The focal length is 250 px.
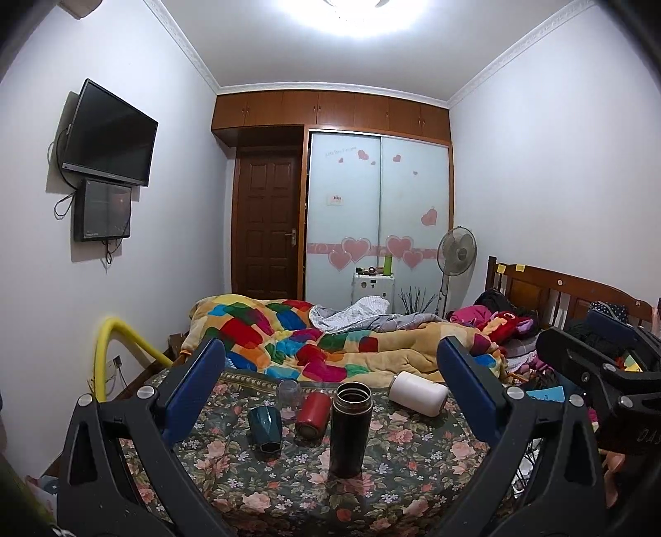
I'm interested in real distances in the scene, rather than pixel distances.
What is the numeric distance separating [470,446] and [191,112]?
2.663 meters

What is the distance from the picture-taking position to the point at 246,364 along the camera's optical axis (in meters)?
0.815

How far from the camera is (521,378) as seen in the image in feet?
2.803

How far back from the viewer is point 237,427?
18.22 inches

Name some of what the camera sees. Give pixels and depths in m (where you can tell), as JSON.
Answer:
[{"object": "patchwork quilt", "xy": [322, 343]}, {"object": "teal cup", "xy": [266, 424], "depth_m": 0.423}, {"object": "red cup", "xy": [313, 412], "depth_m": 0.474}, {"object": "floral tablecloth", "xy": [405, 466], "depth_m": 0.366}, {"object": "yellow rail", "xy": [101, 351]}, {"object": "white cup", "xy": [418, 393], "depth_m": 0.515}]

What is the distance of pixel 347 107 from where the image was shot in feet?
7.286

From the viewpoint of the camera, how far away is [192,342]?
934 millimetres

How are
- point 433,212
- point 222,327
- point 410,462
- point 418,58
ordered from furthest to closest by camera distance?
point 433,212, point 418,58, point 222,327, point 410,462

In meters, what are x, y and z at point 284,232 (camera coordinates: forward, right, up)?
(3.016, -0.564, 0.410)

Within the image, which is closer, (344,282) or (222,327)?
(222,327)

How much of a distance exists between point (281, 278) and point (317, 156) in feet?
4.957

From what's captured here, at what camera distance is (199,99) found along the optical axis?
5.777 feet

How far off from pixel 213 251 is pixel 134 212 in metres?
1.479

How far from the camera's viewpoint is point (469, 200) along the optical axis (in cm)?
210.1

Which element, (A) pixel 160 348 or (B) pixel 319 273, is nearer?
(A) pixel 160 348

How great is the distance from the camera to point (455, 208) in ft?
7.855

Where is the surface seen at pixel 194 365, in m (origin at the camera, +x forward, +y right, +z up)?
(0.093, -0.059, -0.043)

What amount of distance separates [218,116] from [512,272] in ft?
9.924
